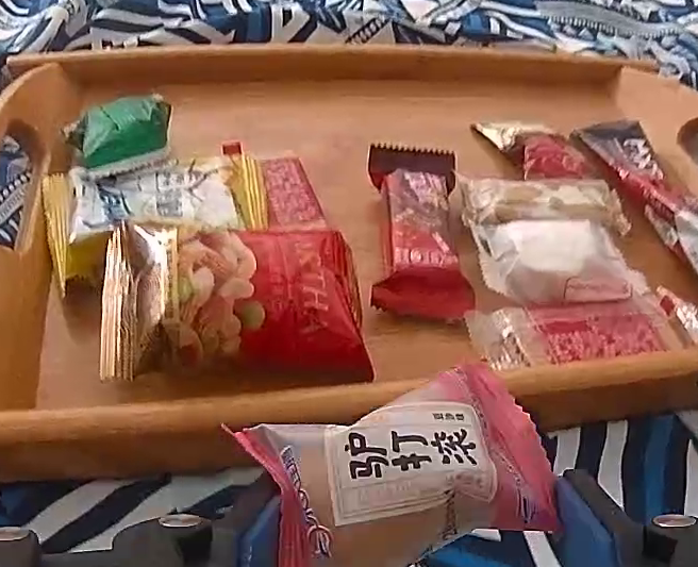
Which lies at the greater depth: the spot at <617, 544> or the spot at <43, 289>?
The spot at <43, 289> is further.
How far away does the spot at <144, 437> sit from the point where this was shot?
The spot at <144, 437> sits about 20.9 centimetres away.
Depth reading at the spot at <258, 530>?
Maybe 11.2 centimetres.
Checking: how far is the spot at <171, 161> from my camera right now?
Estimated at 31.3 centimetres.
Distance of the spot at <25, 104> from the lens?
About 32.6 centimetres from the camera.
